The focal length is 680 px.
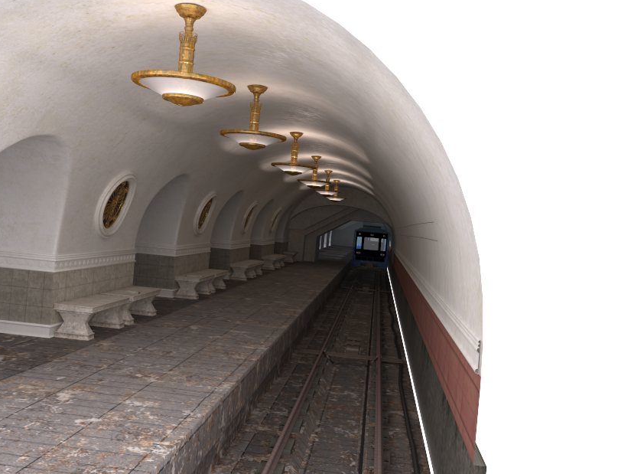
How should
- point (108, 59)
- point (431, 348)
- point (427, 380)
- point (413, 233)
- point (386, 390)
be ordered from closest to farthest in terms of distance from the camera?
point (108, 59)
point (431, 348)
point (427, 380)
point (386, 390)
point (413, 233)

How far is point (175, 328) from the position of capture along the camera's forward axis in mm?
11772

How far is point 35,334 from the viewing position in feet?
33.0

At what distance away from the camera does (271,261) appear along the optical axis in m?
28.0

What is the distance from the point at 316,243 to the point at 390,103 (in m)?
30.6

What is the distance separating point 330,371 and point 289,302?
2.86 metres

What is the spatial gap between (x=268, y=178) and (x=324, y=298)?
4351mm

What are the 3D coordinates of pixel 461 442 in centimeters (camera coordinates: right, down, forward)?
(141, 198, 659)

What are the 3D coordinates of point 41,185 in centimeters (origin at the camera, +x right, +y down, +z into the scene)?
(-397, -74, 980)

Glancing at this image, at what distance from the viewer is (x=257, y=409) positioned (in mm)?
10928

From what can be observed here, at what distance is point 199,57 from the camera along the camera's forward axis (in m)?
8.45

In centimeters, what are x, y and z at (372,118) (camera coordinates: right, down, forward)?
(72, -150, 858)

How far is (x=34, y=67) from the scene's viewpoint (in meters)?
6.98

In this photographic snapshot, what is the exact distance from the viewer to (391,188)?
15790mm

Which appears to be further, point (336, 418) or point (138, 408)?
point (336, 418)

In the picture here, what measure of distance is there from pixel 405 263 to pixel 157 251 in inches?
277

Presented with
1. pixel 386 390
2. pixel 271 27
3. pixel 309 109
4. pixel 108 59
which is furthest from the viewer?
pixel 386 390

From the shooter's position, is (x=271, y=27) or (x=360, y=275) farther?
(x=360, y=275)

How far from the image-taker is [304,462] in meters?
9.02

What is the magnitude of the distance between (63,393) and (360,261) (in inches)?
1348

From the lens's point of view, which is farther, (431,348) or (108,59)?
(431,348)

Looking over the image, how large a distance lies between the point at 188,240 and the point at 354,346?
4.90 meters

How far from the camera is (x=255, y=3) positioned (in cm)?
603
